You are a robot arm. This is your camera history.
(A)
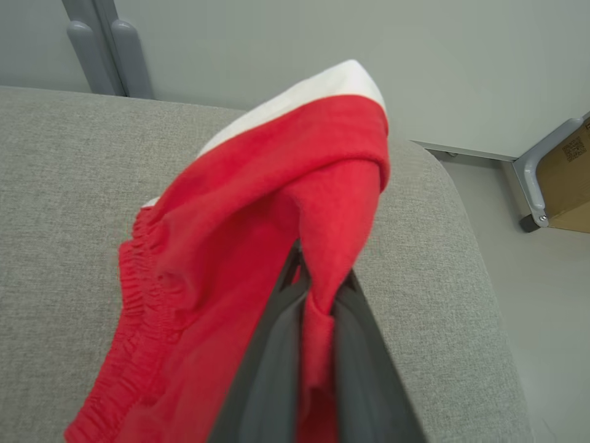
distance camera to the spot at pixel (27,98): 201 millimetres
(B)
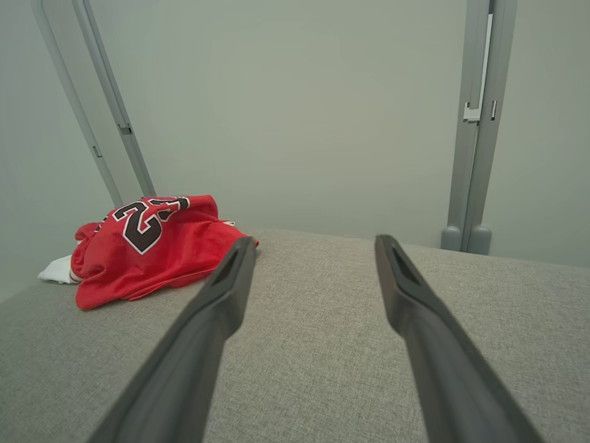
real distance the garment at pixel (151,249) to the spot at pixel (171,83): 552 millimetres
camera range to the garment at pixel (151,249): 343 millimetres
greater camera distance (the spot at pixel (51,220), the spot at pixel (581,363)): the spot at pixel (51,220)
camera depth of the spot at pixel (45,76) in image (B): 705 millimetres
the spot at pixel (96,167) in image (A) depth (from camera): 191 millimetres
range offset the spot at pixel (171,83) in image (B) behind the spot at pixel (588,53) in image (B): 338 millimetres
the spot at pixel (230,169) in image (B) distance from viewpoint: 780 millimetres
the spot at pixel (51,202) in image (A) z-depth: 178 millimetres
